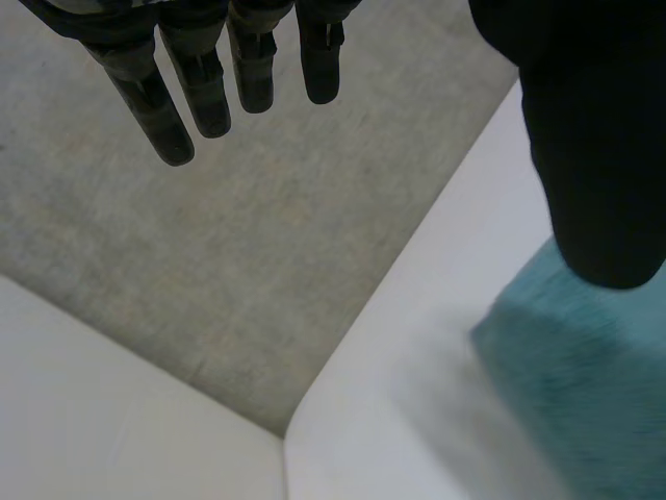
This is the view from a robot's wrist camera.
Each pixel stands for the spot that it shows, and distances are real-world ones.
### How far is it from the spot at (432, 384) over to the spot at (193, 295)?
327 millimetres.

### Please identify which of the spot at (492, 251) and the spot at (16, 63) is nearest the camera.
The spot at (492, 251).

### What's the camera's distance to the spot at (432, 384)?
313 millimetres.

### Please determine how far apart the spot at (100, 160) and the spot at (417, 270) are.
399 millimetres.

### Measure the straight-line distance from the spot at (108, 317) to the spot at (492, 251).
447 millimetres.

### Distance of the spot at (193, 295) from the lens?
514 millimetres.

